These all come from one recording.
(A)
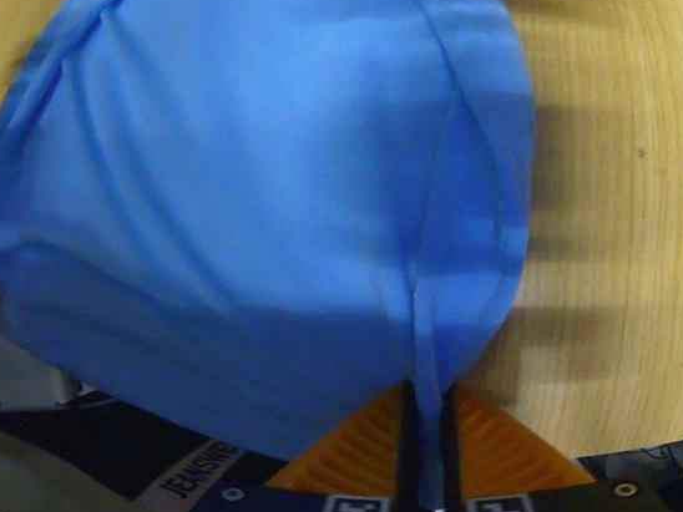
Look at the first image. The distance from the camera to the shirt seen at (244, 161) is 14.9cm.
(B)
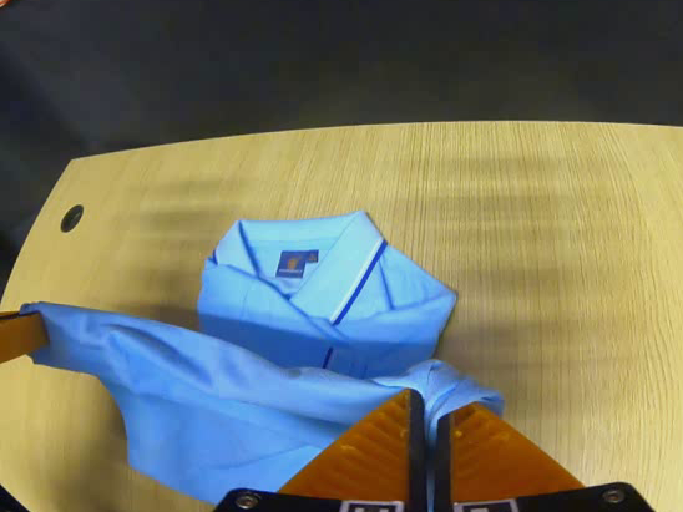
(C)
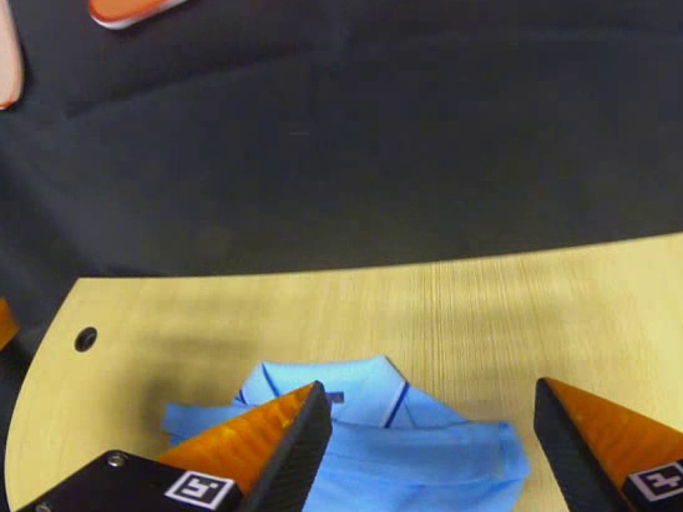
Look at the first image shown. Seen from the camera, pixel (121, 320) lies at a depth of 16.8cm.
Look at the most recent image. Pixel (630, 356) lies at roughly 29.9cm from the camera.
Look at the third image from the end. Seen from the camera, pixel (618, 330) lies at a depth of 11.7cm.
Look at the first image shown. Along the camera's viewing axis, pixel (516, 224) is 12.3cm out.
